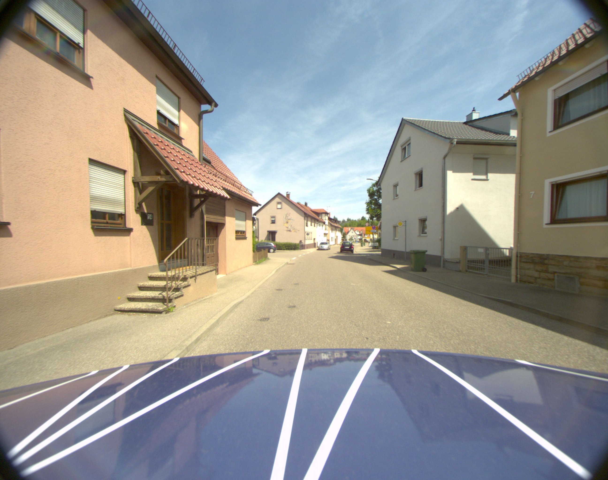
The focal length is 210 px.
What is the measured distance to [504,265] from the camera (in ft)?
34.1

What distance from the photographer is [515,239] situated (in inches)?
294

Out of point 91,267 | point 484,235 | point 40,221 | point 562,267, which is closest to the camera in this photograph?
point 40,221

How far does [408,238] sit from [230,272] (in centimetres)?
1177

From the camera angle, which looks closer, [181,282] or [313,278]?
[181,282]

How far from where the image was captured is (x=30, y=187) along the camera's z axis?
3.04 meters

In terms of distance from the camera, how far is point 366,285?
8.12 m

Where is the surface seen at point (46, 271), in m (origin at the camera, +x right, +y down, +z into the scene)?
(-3.88, 0.44, 3.20)

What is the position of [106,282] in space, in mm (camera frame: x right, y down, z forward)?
(-3736, 760, 4017)

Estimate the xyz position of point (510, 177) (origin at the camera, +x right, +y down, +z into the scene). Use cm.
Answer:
(1096, -345, 1139)

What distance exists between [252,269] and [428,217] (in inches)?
414

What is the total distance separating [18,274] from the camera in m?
2.91

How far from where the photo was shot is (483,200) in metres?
11.2

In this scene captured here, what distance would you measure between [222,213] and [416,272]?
30.7ft

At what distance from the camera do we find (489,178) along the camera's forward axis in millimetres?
11236

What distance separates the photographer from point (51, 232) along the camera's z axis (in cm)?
327

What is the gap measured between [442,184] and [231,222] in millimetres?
10946

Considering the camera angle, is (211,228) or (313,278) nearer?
(211,228)

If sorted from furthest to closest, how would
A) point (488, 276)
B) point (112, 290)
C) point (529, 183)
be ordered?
1. point (488, 276)
2. point (529, 183)
3. point (112, 290)

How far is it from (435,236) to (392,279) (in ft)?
15.1

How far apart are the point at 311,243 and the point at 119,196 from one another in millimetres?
37903

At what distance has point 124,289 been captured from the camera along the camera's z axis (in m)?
4.37

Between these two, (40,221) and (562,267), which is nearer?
(40,221)
